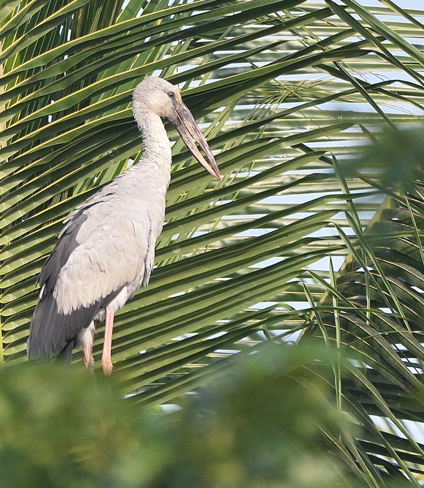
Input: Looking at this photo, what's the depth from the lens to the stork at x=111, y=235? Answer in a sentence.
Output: Relative to the camera, the stork at x=111, y=235 sits at a depth of 162.3 cm.
